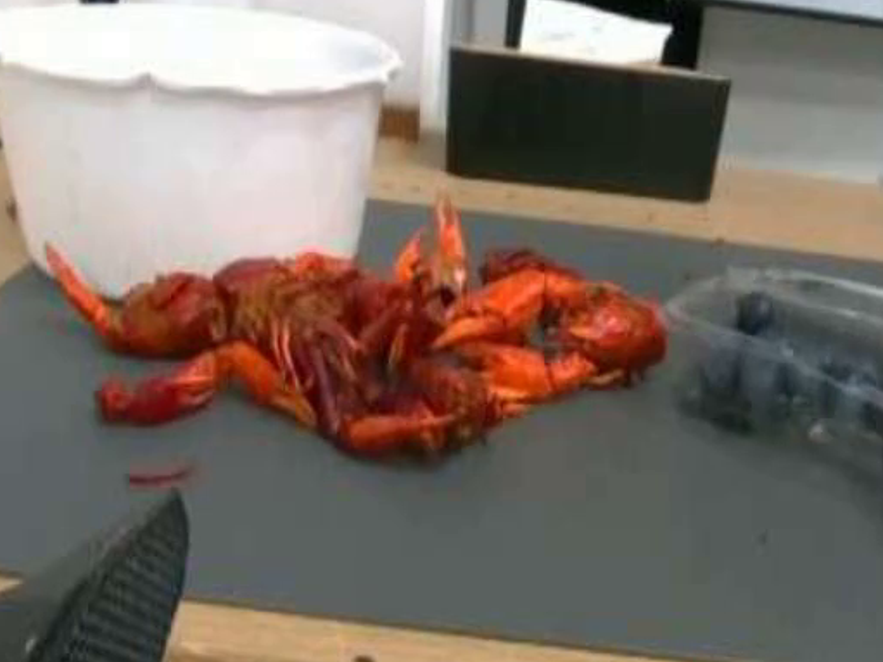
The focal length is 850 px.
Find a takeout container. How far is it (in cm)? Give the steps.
Location: (182, 139)
Edges: (5, 152), (373, 142)
Size in the image = √((373 − 5)² + (152 − 142)²) = 368 px
True size ≈ 18.4 cm
Distance from the camera = focal length × true size ÷ size in the image = 850 × 18.4 ÷ 368 = 42.5 cm
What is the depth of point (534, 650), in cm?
26.0
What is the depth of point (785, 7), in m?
2.474
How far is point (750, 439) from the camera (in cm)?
38.1
